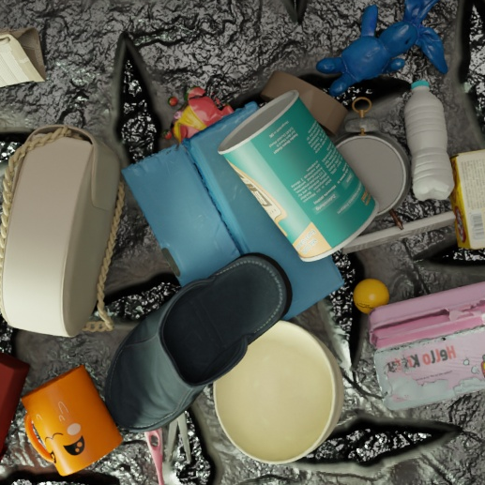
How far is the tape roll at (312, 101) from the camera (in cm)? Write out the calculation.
Opposite edges: (267, 80), (344, 120)
True size parallel to the image plane ≈ 9.4 cm
Size in the image = √((344 − 267)² + (120 − 80)²) = 87 px
Focal length ≈ 860 px
Distance = focal length × true size / size in the image = 860 × 9.4 / 87 = 92.9 cm
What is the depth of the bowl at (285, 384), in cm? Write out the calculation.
Opposite edges: (234, 446), (330, 350)
True size parallel to the image plane ≈ 14.8 cm
Size in the image = √((330 − 234)² + (446 − 350)²) = 136 px
Distance = focal length × true size / size in the image = 860 × 14.8 / 136 = 93.6 cm
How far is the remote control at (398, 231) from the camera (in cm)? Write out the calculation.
Opposite edges: (344, 247), (455, 216)
True size parallel to the image plane ≈ 13.0 cm
Size in the image = √((455 − 344)² + (247 − 216)²) = 115 px
Distance = focal length × true size / size in the image = 860 × 13.0 / 115 = 97.2 cm
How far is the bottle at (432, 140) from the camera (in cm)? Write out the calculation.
Opposite edges: (420, 80), (435, 199)
True size parallel to the image plane ≈ 13.3 cm
Size in the image = √((435 − 420)² + (199 − 80)²) = 120 px
Distance = focal length × true size / size in the image = 860 × 13.3 / 120 = 95.3 cm
